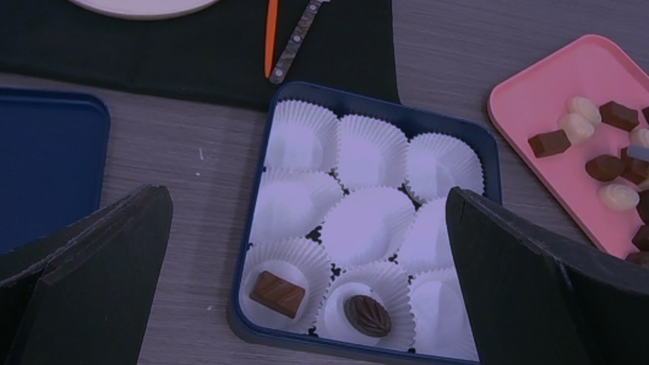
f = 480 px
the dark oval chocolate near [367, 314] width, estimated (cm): 2.4
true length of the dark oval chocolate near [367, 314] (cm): 3.6
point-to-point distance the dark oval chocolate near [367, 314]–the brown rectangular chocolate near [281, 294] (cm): 6.3
